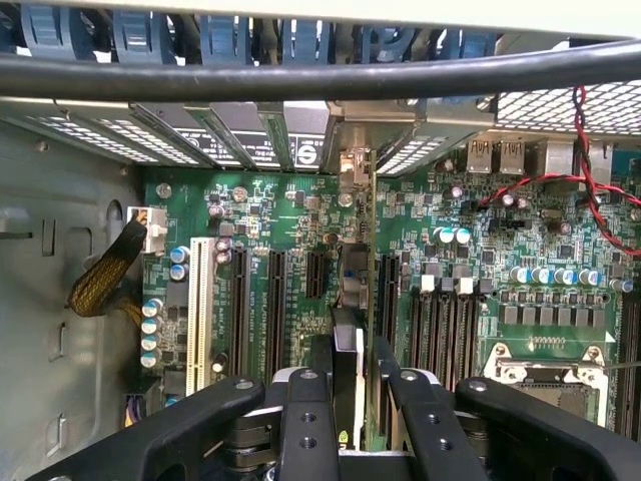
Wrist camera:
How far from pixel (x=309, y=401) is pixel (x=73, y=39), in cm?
10.4cm
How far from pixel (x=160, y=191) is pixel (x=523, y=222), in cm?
19.9cm
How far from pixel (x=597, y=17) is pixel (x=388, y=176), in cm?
15.2cm
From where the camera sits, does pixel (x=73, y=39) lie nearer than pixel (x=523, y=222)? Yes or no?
Yes
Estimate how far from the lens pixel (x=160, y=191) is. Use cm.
21.7cm
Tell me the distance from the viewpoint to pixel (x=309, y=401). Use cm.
9.6cm
